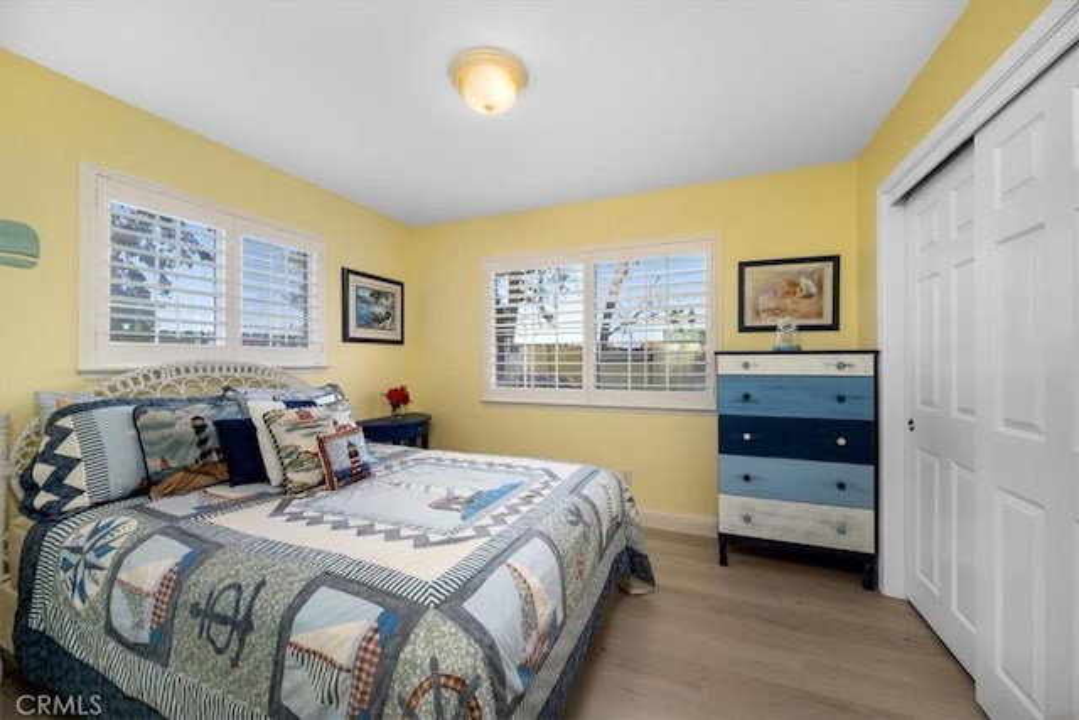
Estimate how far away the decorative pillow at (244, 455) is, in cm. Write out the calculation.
Opposite edges: (233, 418), (249, 484)
True size ≈ 29.6 cm
Size in pixels = sqrt((249 - 233)^2 + (484 - 418)^2) = 68 px
Focal length ≈ 430 px
Distance from the camera = focal length * true size / size in pixels = 430 * 29.6 / 68 = 187.2 cm
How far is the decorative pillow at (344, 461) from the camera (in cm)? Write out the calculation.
Opposite edges: (336, 428), (350, 484)
True size ≈ 25.4 cm
Size in pixels = sqrt((350 - 336)^2 + (484 - 428)^2) = 58 px
Distance from the camera = focal length * true size / size in pixels = 430 * 25.4 / 58 = 188.3 cm
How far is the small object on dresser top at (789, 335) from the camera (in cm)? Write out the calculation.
Opposite edges: (787, 318), (787, 351)
True size ≈ 21.0 cm
Size in pixels = 351 - 318 = 33 px
Distance from the camera = focal length * true size / size in pixels = 430 * 21.0 / 33 = 273.6 cm
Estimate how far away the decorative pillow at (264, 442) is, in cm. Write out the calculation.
Opposite edges: (271, 399), (271, 485)
True size ≈ 37.4 cm
Size in pixels = 485 - 399 = 86 px
Distance from the camera = focal length * true size / size in pixels = 430 * 37.4 / 86 = 187.0 cm
